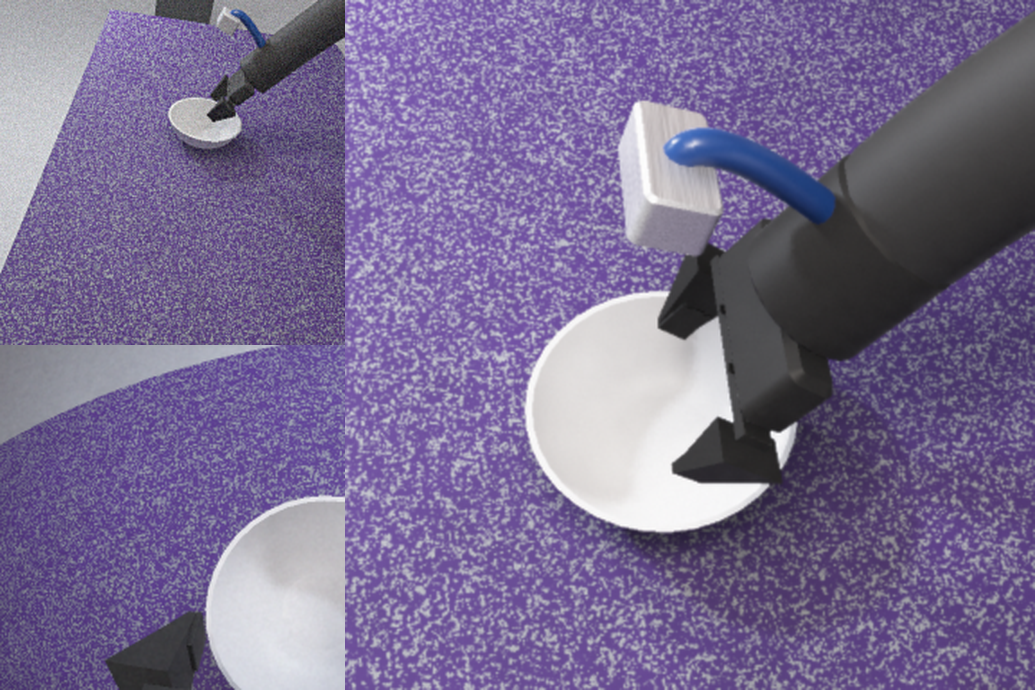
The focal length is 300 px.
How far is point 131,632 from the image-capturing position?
23.9 cm

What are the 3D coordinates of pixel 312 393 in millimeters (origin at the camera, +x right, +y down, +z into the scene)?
(121, -113, 229)

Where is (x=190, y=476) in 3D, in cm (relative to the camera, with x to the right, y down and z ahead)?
(1.5, -3.5, 25.5)

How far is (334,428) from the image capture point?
0.694 ft

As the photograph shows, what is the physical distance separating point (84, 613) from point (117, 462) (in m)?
0.15

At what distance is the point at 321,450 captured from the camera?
8.34 inches

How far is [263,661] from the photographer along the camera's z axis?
173 millimetres

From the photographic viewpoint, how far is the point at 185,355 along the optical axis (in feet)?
3.95

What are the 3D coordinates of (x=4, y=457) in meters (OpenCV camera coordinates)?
(-0.267, -0.084, 0.410)

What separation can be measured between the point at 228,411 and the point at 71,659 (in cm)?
27.8

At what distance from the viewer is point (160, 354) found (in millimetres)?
1276

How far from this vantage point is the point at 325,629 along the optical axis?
17.2cm

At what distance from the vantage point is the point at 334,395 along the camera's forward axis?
22.0 cm

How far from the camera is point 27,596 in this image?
306 millimetres
